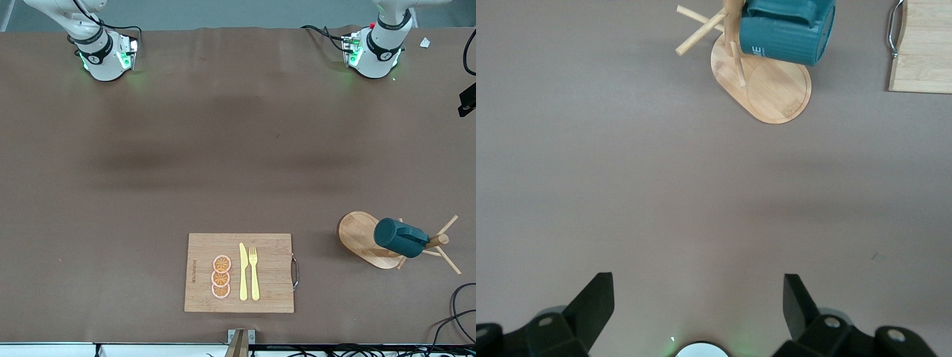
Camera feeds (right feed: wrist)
### What is the full left/right, up/down, forward/back move of the jaws toward the cup at pixel column 788, row 30 (cm)? Leave out the unit. Positive means right and down and forward.
[9.3, -21.9, 18.3]

